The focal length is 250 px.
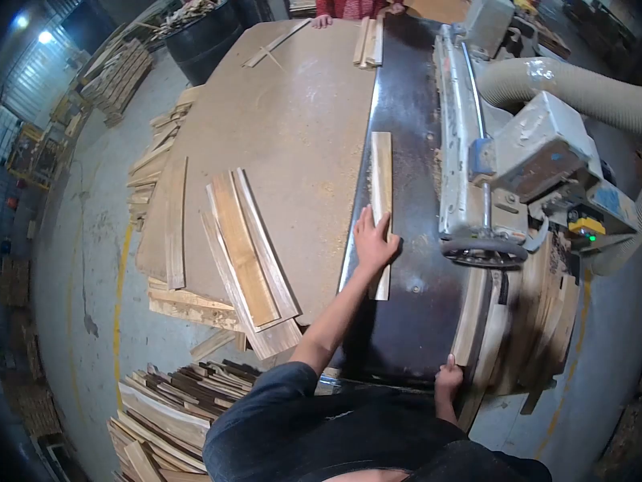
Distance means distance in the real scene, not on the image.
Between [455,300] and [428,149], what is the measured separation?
465 mm

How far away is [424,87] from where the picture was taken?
737 millimetres

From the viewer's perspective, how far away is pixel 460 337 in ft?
1.835

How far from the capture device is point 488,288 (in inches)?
21.62

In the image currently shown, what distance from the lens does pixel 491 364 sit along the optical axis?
49.5 cm

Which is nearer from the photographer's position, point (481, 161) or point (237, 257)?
point (481, 161)

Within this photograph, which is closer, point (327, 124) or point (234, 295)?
point (234, 295)

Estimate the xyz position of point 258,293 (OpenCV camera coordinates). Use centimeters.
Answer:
(-17.2, 14.0, 64.5)

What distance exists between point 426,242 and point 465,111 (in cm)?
40.3

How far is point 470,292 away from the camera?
0.586 m

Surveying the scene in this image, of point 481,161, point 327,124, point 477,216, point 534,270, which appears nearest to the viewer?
point 481,161

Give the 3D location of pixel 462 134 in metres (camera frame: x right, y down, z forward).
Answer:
(0.363, -0.280, 0.522)

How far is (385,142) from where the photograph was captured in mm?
692

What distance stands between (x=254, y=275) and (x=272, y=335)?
17.3 centimetres

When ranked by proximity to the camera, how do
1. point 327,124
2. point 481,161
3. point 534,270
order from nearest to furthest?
1. point 481,161
2. point 534,270
3. point 327,124

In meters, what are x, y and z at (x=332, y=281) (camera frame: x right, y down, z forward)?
(0.031, 0.109, 0.663)

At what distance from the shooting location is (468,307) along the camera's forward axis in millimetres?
575

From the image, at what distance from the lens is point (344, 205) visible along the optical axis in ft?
2.309

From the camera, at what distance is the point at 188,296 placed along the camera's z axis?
0.723 metres

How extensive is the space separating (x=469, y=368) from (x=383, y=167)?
24.51 inches

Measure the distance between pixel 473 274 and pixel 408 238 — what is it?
8.82 inches

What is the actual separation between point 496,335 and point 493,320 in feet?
0.151
